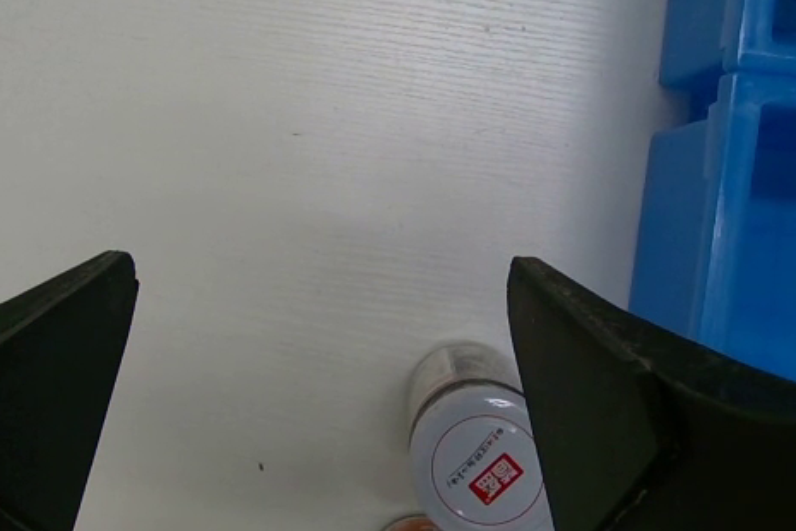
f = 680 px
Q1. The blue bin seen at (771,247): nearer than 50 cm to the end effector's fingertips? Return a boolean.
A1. true

